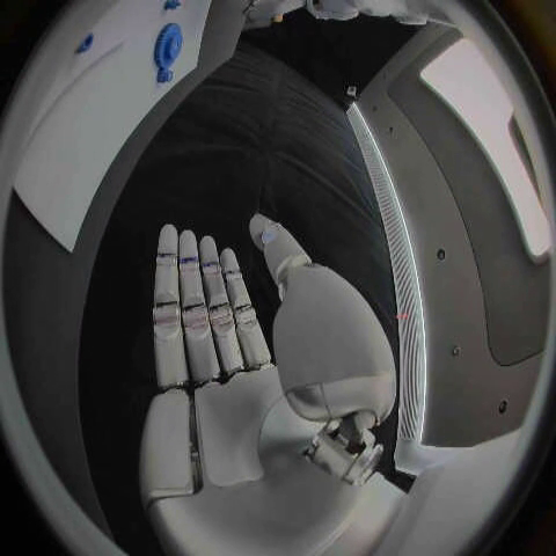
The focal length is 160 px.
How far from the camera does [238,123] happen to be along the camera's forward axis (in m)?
0.811

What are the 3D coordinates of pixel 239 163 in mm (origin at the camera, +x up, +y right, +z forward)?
(487, -183, 732)

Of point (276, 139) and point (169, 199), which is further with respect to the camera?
point (276, 139)

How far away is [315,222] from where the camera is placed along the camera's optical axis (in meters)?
0.830

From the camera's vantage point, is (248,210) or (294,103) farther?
(294,103)

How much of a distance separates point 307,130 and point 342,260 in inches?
38.01

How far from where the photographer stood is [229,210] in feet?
2.140

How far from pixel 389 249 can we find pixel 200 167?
1427 mm

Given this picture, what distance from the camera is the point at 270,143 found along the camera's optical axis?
86.4cm

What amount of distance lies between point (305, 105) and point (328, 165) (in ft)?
2.564

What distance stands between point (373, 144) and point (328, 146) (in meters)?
1.019

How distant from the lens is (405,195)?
1194 mm

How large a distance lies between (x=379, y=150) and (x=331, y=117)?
707 millimetres

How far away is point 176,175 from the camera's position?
58.5 cm

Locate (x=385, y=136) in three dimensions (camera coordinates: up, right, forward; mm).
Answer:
(1500, 1462, 1409)

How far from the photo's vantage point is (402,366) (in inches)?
33.84

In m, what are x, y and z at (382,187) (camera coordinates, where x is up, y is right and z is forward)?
(0.764, 1.136, 1.287)

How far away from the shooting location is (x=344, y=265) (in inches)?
33.09

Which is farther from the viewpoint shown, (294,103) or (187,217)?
(294,103)

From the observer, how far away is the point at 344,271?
0.828 metres

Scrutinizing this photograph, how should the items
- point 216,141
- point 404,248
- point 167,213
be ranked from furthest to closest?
point 404,248, point 216,141, point 167,213

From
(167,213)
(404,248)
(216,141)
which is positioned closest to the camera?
(167,213)

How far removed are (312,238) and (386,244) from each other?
809 mm
